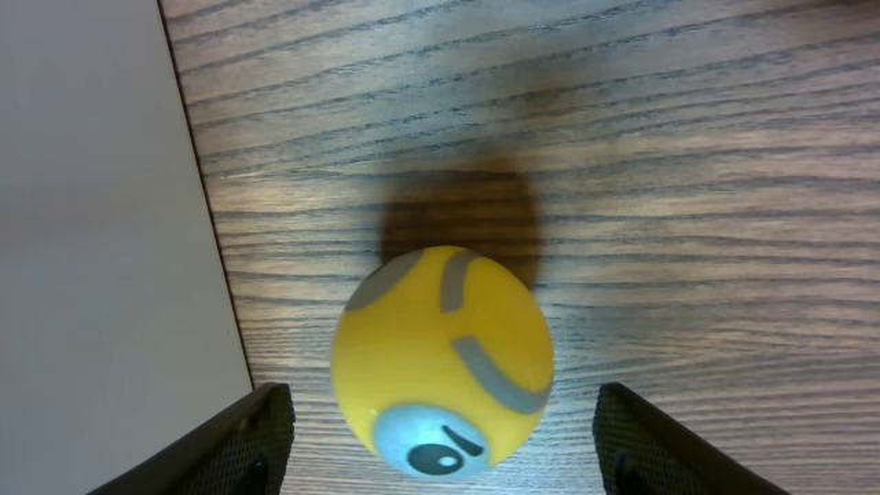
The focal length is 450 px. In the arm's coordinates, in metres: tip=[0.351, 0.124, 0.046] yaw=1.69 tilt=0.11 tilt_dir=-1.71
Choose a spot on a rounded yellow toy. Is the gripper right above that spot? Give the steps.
Rounded yellow toy: at (444, 344)
Where the gripper would land: (435, 409)
Gap right in the picture ≈ 0.002 m
Gap up in the picture ≈ 0.013 m
Picture right, in the arm's axes = (cos(yaw), sin(yaw)) = (cos(1.69), sin(1.69)) = (-0.119, 0.993)
Picture up, in the arm's axes = (-sin(yaw), cos(yaw)) = (-0.993, -0.119)
Move = gap right * picture right + gap up * picture up = 0.002 * (-0.119, 0.993) + 0.013 * (-0.993, -0.119) = (-0.013, 0.000) m
Goal = tip + move = (0.351, 0.124) + (-0.013, 0.000) = (0.338, 0.124) m
Length of the move = sqrt((-0.013)^2 + 0.000^2) = 0.013 m
Lined up (within 0.02 m)? 0.013 < 0.02, so yes
